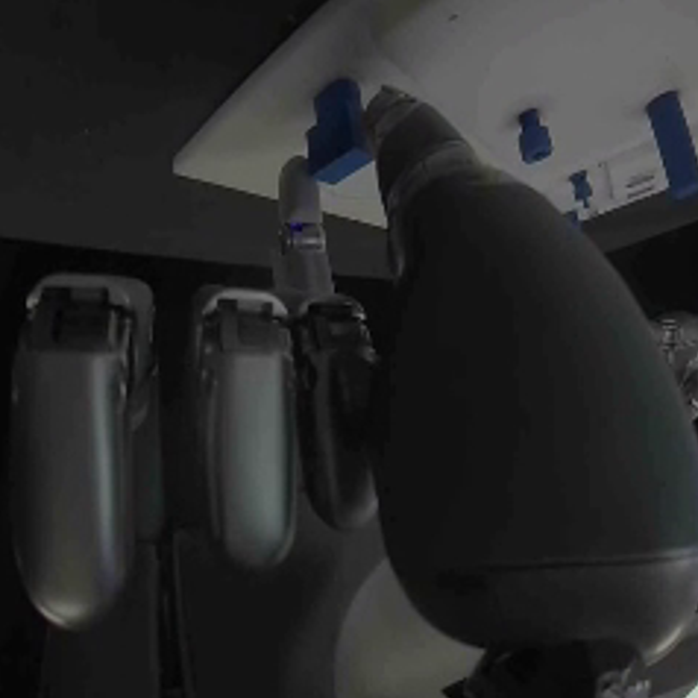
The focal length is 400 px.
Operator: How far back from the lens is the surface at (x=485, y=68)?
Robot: 10.6 cm.
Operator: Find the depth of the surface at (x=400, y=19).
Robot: 8.6 cm.
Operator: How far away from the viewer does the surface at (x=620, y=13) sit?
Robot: 8.1 cm.
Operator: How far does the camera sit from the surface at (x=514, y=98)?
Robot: 12.3 cm.
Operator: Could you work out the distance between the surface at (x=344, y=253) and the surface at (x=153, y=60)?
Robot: 24.9 cm.
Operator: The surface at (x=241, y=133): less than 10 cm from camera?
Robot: No.
